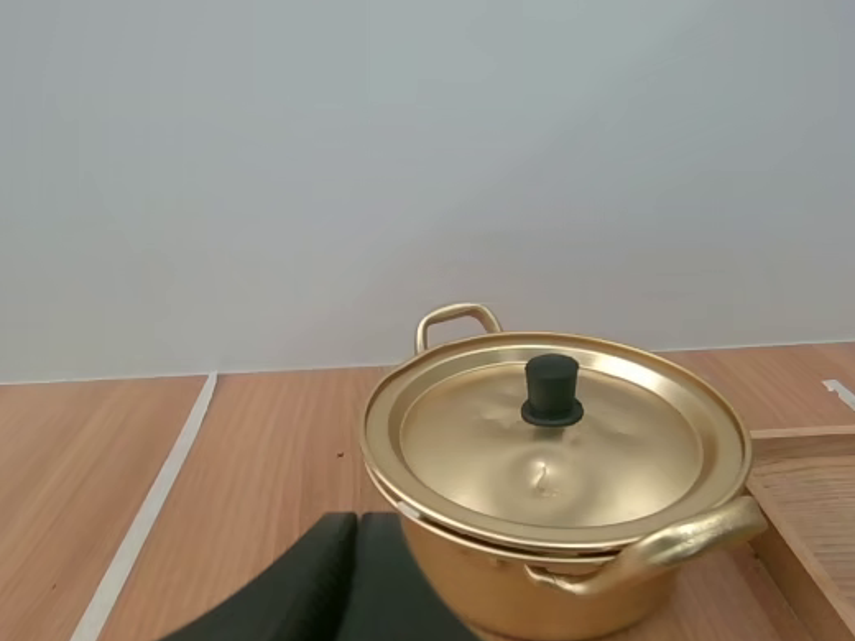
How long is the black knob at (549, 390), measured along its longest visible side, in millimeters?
32 millimeters
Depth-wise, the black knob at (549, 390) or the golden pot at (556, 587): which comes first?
the golden pot
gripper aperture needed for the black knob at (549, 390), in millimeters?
20 millimeters
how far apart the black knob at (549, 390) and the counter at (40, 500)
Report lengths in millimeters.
304 millimeters
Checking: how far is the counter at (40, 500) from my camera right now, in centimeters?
37.1 centimeters
